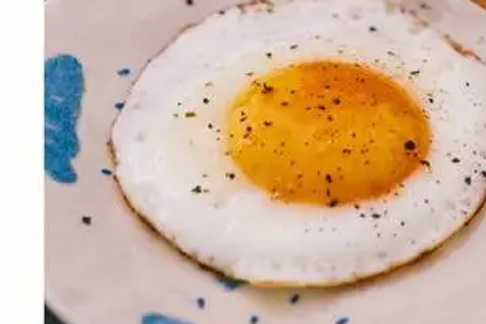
direct distance the egg yolk at pixel column 327, row 134–pixel column 65, row 16 (cm): 7.8
spatial distance the fried egg at pixel column 312, row 140 to pixel column 81, row 196 (cm): 5.4
measured depth of the egg yolk at pixel column 327, row 134 (cm): 37.3
the fried egg depth value (cm): 37.2
